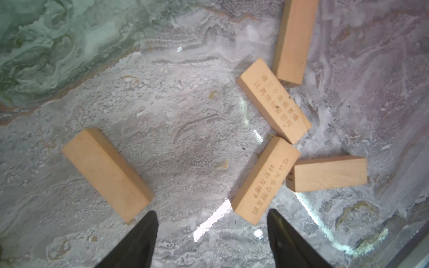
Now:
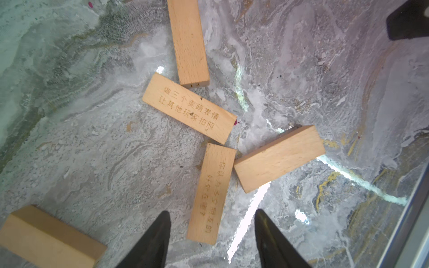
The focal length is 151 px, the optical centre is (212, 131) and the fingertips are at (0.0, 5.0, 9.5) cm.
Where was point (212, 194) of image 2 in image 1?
[268, 182]
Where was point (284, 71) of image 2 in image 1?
[353, 103]
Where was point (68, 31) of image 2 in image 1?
out of view
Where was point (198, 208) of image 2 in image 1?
[253, 189]
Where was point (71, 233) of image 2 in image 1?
[129, 169]
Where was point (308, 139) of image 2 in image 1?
[358, 167]
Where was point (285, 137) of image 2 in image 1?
[339, 158]
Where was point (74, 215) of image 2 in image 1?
[134, 154]
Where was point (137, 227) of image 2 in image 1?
[187, 186]
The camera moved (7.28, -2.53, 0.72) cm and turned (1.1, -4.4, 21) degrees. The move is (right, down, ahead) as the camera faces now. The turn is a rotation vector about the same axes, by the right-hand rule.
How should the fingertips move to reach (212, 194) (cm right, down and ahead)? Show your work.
Same point in image 1: (268, 182)
Lens distortion: small
With the camera's turn undone = (268, 182) rotated by (-1.1, 4.4, -21) degrees = (298, 160)
Shift in x = 298 − 212 = 86 px
Pixels from centre = 298 − 212 = 86 px
Depth = (focal length × move right − pixels from centre × move ahead) ÷ shift = (151 × 7.28 − 86 × 0.72) ÷ 86 = (1099.28 − 61.92) ÷ 86 = 1037.36 ÷ 86 = 12.1 cm
Right of the camera ≈ 0.0 cm
Down from the camera ≈ 4.8 cm
From the fingertips = (right, down, depth) − fingertips = (0.0, 4.8, 12.1) − (0.0, 5.0, 9.5) = (0.0, -0.2, 2.6) cm
Between the fingers? no
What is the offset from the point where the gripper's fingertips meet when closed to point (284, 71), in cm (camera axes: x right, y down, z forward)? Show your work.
Same point in image 1: (353, 103)
Lens distortion: small
With the camera's turn undone = (353, 103) rotated by (-1.1, 4.4, -21) degrees = (354, 50)
Shift in x = 354 − 284 = 70 px
Pixels from centre = 354 − 212 = 142 px
Depth = (focal length × move right − pixels from centre × move ahead) ÷ shift = (151 × 7.28 − 142 × 0.72) ÷ 70 = (1099.28 − 102.24) ÷ 70 = 997.04 ÷ 70 = 14.2 cm
Right of the camera ≈ 6.8 cm
Down from the camera ≈ -5.4 cm
From the fingertips = (right, down, depth) − fingertips = (6.8, -5.4, 14.2) − (0.0, 5.0, 9.5) = (6.8, -10.4, 4.7) cm
Between the fingers? no
